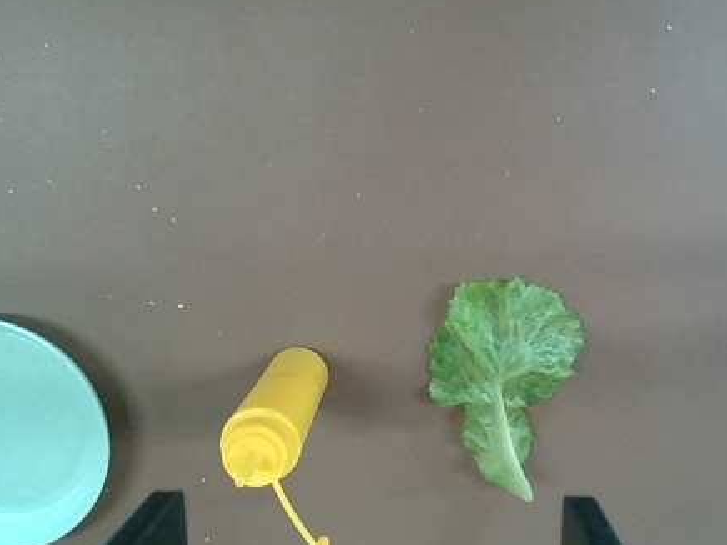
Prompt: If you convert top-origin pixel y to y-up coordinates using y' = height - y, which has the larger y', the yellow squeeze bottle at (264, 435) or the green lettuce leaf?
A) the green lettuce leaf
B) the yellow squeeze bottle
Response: A) the green lettuce leaf

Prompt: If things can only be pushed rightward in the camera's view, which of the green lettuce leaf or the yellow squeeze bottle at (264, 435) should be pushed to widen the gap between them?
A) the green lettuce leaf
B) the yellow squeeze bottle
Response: A) the green lettuce leaf

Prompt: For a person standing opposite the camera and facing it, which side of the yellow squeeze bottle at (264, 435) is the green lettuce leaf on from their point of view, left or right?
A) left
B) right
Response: A) left

